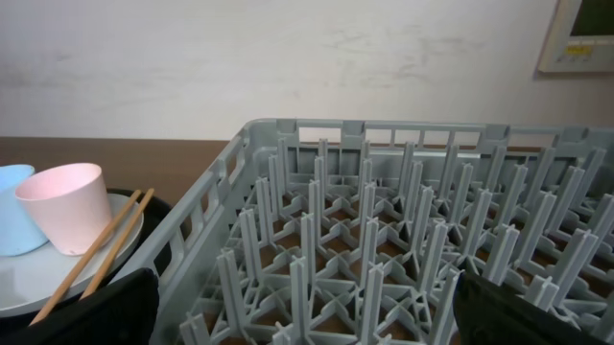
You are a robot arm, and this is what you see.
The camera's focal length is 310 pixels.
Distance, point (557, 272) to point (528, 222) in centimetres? 5.3 cm
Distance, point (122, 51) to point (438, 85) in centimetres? 59.4 cm
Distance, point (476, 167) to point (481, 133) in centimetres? 4.8 cm
